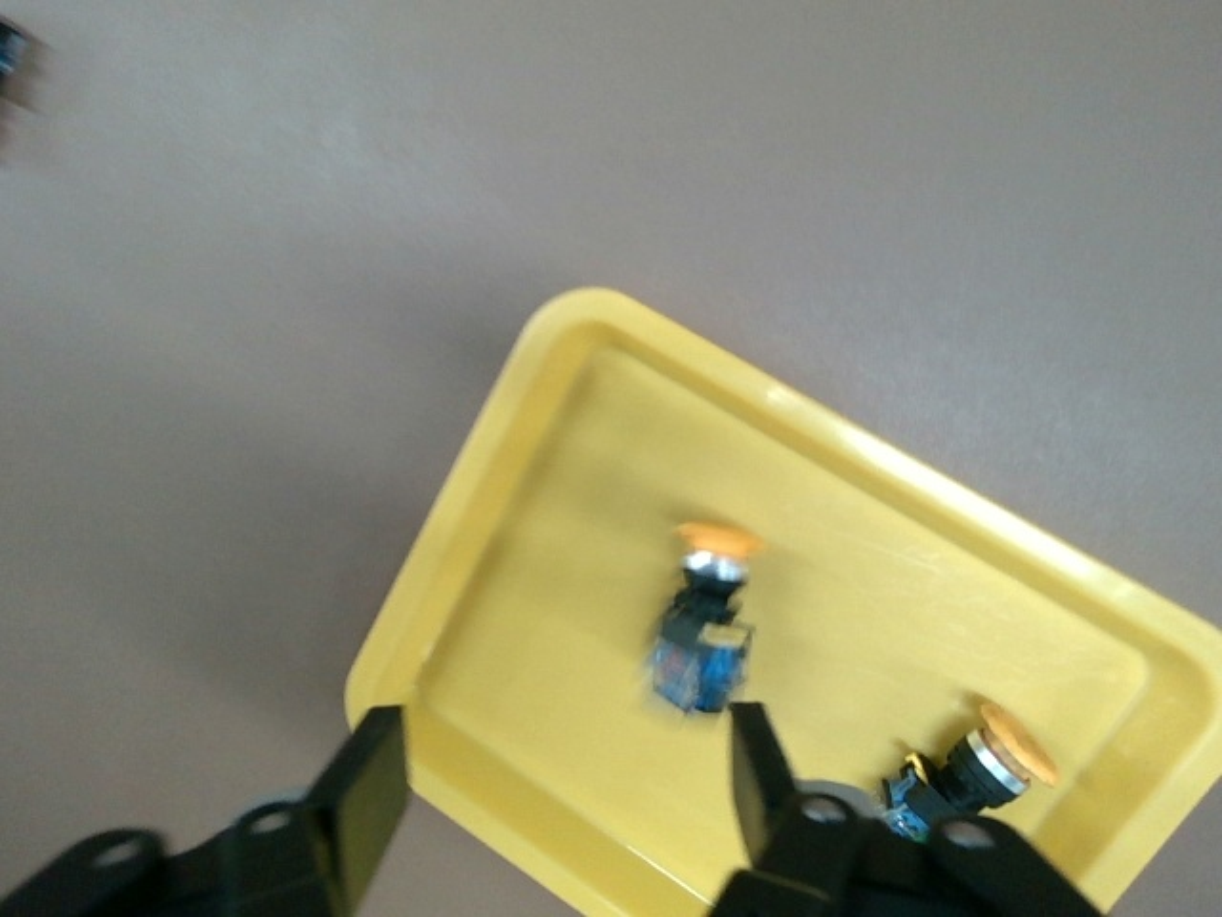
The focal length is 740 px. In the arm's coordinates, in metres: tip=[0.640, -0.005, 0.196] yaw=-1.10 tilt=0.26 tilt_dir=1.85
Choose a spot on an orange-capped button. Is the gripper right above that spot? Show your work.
Orange-capped button: at (701, 621)
Where the gripper would land: (691, 563)
Error right in the picture: about 0.006 m
Error up in the picture: about -0.023 m
Picture right, in the arm's axes = (cos(yaw), sin(yaw)) = (cos(-1.10), sin(-1.10)) = (0.454, -0.891)
Picture up, in the arm's axes = (-sin(yaw), cos(yaw)) = (0.891, 0.454)
Move = error right * picture right + error up * picture up = 0.006 * (0.454, -0.891) + (-0.023) * (0.891, 0.454) = (-0.018, -0.016) m
New position = tip + move = (0.640, -0.005) + (-0.018, -0.016) = (0.622, -0.021) m
Length of the move = sqrt((-0.018)^2 + (-0.016)^2) = 0.024 m
Lined up (within 0.02 m)? 0.024 >= 0.02, so no
